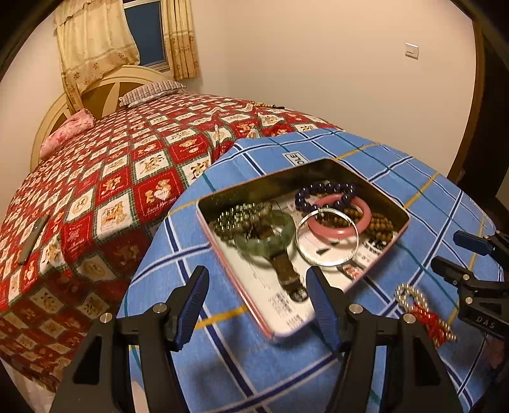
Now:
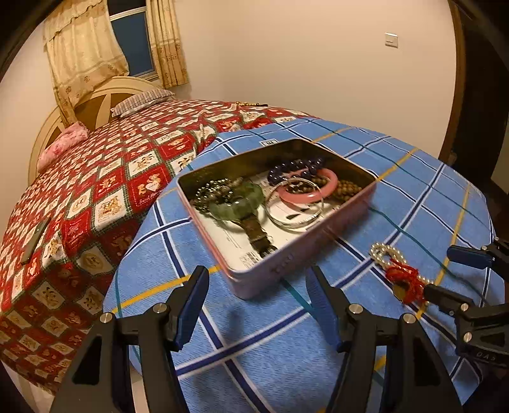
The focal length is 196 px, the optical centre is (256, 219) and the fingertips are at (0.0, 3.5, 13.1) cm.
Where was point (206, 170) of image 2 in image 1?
[231, 193]
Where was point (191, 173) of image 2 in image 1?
[214, 195]
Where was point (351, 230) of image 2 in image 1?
[380, 270]
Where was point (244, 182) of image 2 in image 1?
[272, 209]
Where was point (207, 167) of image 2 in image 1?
[232, 189]
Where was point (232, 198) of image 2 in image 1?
[259, 227]
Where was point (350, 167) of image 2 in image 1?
[382, 199]
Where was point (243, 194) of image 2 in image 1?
[270, 221]
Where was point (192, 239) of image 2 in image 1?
[213, 272]
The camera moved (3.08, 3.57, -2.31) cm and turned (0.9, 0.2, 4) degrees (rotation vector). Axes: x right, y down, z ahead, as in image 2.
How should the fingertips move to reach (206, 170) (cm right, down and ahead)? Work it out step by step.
Match in image 1: (231, 193)
Lens distortion: small
Corrected for the turn = (231, 193) rotated by (-0.9, -0.2, -4) degrees = (229, 198)
Disparity in y = 198 - 170 = 28 px
Pixels from centre = 198 - 219 = -21 px
Depth = (focal length * move down - pixels from centre * move ahead) / disparity = (196 * 3.57 - (-21) * (-2.31)) / 28 = (699.72 - 48.51) / 28 = 651.21 / 28 = 23.3 cm
Right of the camera ≈ -6.2 cm
Down from the camera ≈ -6.0 cm
Offset = (right, down, depth) - fingertips = (-6.2, -6.0, 23.3) - (0.0, 3.5, 13.1) = (-6.2, -9.5, 10.2) cm
Would closing now pinch that exact spot? no
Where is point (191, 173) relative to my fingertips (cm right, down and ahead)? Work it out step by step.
Match in image 1: (214, 195)
Lens distortion: too large to triangulate
Depth ≈ 21.7 cm
Right of the camera ≈ -7.6 cm
Down from the camera ≈ -5.4 cm
Offset = (right, down, depth) - fingertips = (-7.6, -5.4, 21.7) - (0.0, 3.5, 13.1) = (-7.6, -8.9, 8.6) cm
Would closing now pinch that exact spot? no
